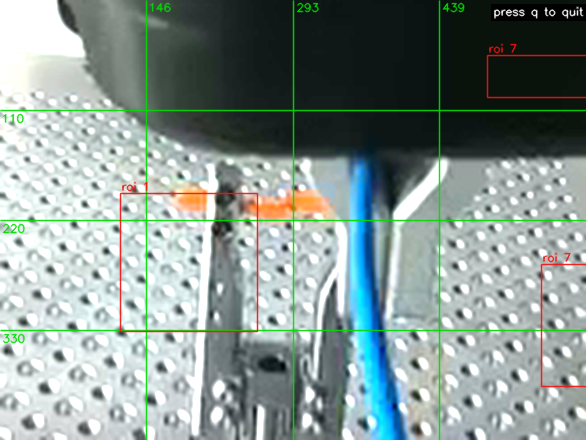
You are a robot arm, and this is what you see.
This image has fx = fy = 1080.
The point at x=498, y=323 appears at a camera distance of 46 centimeters.
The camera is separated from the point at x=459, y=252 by 51 centimeters.
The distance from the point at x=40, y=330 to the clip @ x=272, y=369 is 23 centimeters.
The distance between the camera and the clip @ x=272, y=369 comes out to 23 centimeters.
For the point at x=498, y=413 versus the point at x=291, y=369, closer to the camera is the point at x=291, y=369.
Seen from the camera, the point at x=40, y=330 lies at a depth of 43 centimeters.
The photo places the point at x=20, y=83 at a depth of 64 centimeters.
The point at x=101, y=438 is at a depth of 38 centimeters.
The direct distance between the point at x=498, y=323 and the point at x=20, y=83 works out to 33 centimeters.
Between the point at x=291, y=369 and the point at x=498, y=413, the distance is 20 centimeters.
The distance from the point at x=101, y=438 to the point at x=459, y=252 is 21 centimeters.
